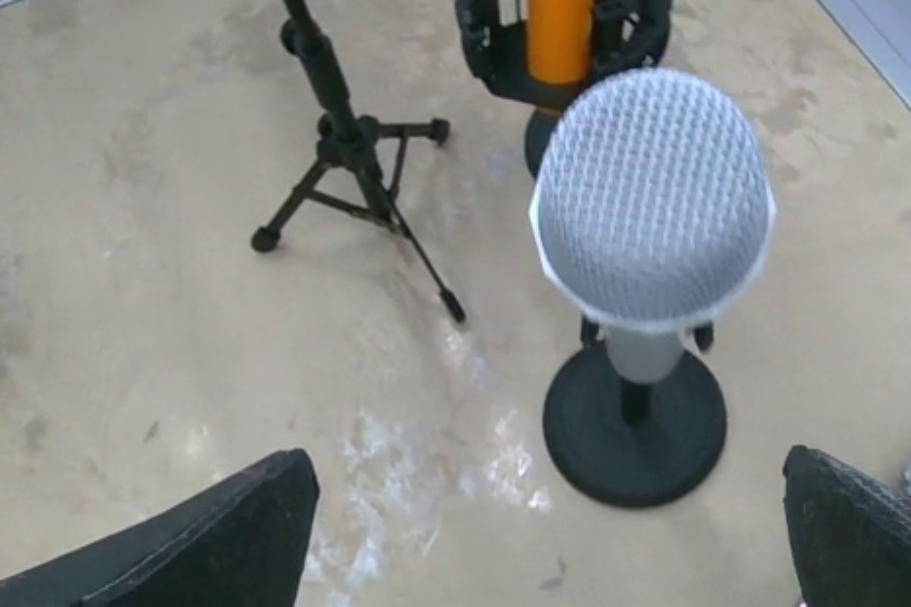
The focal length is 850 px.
Input: Toward the tripod at pixel (350, 131): must the microphone at pixel (654, 209) shift left or right in the frame?
Output: Left
Input: To get the microphone at pixel (654, 209) over to the tripod at pixel (350, 131), would it have to move closer to the camera or farther from the camera?
Output: Farther
